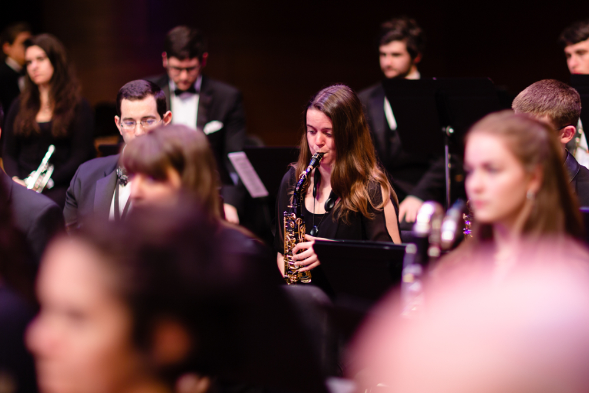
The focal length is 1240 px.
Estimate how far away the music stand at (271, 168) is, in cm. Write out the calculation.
Endpoints: (243, 151), (299, 151)
Real size ≈ 31.4 cm
Apparent size = 299 - 243 = 56 px
Depth = focal length * real size / apparent size = 1240 * 31.4 / 56 = 695.3 cm
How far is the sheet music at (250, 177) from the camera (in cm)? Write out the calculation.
Endpoints: (234, 152), (261, 197)
Real size ≈ 30.9 cm
Apparent size = sqrt((261 - 234)^2 + (197 - 152)^2) = 52 px
Depth = focal length * real size / apparent size = 1240 * 30.9 / 52 = 736.8 cm
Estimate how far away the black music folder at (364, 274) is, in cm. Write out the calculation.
Endpoints: (312, 247), (404, 253)
Real size ≈ 29.2 cm
Apparent size = sqrt((404 - 312)^2 + (253 - 247)^2) = 92 px
Depth = focal length * real size / apparent size = 1240 * 29.2 / 92 = 393.6 cm
